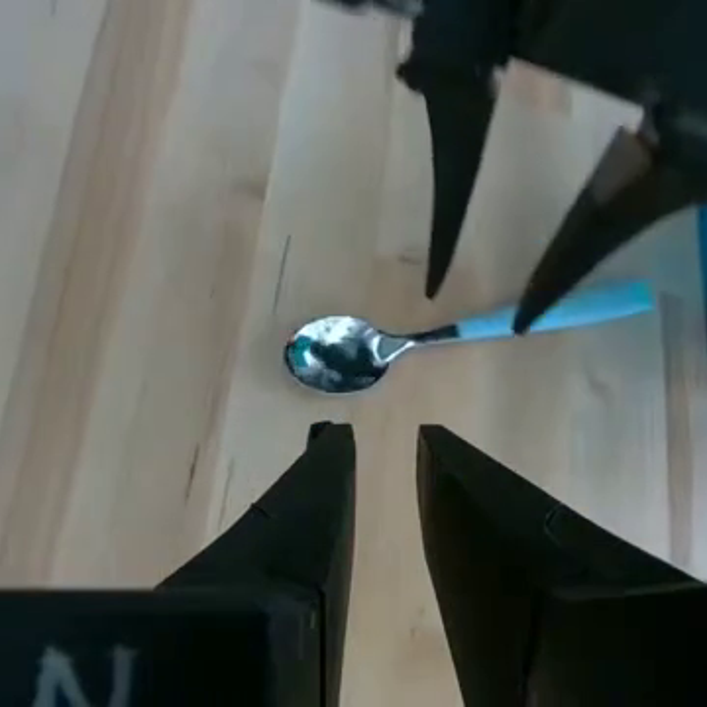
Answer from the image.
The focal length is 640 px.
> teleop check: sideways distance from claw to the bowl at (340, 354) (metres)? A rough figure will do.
left: 0.01 metres
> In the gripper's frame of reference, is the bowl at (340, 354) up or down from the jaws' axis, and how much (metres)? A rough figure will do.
down: 0.03 metres
